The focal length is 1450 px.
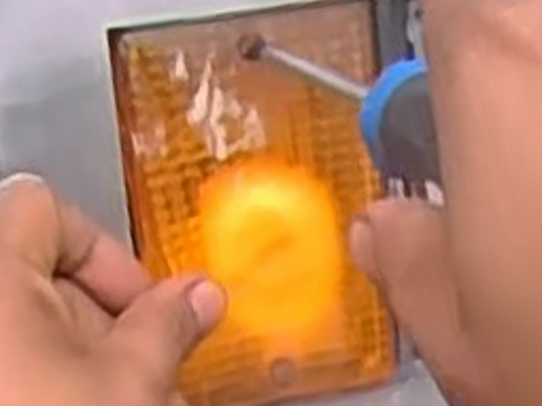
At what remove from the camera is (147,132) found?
40.7 cm

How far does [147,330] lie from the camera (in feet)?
1.27

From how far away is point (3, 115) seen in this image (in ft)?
1.29

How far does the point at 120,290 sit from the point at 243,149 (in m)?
0.05

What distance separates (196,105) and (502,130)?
0.699 feet

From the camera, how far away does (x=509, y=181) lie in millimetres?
201

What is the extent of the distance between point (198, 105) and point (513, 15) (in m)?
0.20

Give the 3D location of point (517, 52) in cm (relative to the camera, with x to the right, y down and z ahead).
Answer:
(3.6, -2.2, 20.9)

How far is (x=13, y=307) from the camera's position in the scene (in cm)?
34.8

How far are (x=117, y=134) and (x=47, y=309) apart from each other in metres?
0.07

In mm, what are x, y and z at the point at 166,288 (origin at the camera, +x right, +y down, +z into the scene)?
(-29, 24, 405)

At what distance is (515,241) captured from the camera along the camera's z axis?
7.78 inches

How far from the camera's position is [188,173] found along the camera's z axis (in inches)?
16.17

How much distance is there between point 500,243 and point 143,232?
225 mm

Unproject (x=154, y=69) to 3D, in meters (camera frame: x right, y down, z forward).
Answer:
(-0.032, -0.037, 0.405)

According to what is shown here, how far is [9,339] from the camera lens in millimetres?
342

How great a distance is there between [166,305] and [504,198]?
0.21 m

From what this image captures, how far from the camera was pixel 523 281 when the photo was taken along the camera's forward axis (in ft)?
0.65
